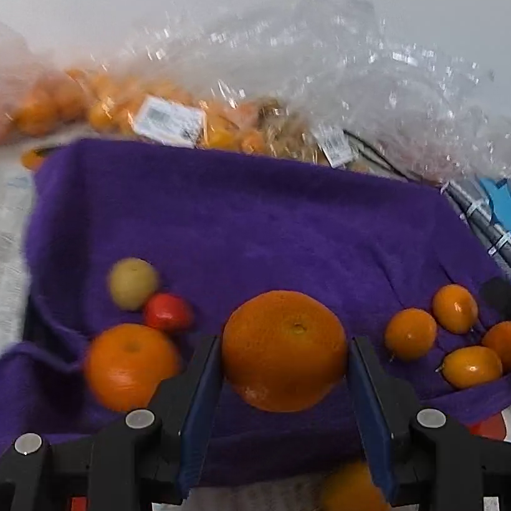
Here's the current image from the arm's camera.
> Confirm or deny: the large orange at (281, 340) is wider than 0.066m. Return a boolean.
false
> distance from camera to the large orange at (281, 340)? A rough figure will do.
around 0.11m
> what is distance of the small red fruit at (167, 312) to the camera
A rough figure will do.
around 0.18m
